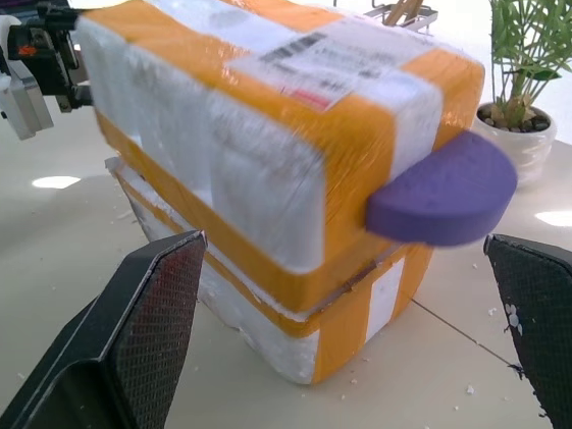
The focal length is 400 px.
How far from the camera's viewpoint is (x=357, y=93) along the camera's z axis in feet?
0.538

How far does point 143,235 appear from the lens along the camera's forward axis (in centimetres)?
44.1

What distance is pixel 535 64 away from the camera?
418 mm

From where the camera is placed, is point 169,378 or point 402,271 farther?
point 402,271

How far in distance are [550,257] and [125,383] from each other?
80mm

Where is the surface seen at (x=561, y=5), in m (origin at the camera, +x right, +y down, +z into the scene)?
(0.277, -0.210, 0.403)

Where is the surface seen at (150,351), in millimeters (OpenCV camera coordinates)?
(-23, 23, 68)

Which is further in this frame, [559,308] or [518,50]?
[518,50]

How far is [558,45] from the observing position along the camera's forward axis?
0.406 metres

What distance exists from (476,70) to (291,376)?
0.751ft

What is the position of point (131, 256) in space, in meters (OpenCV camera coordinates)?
(-0.030, 0.008, 0.078)

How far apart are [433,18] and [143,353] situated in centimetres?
67.7

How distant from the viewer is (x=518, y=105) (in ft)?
1.556

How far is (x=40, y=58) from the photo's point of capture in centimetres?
28.7

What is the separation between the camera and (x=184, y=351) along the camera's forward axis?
0.084 meters

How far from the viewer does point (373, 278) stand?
261 mm

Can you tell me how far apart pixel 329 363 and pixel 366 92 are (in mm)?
199

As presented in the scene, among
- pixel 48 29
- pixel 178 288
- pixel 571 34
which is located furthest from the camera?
pixel 571 34

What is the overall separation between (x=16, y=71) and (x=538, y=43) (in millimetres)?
476

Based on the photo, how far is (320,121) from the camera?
0.148 m

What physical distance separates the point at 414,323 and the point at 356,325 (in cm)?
9.1

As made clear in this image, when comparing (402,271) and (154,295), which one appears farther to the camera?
(402,271)

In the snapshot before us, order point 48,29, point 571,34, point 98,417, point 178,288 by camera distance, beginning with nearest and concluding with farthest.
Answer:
1. point 98,417
2. point 178,288
3. point 48,29
4. point 571,34
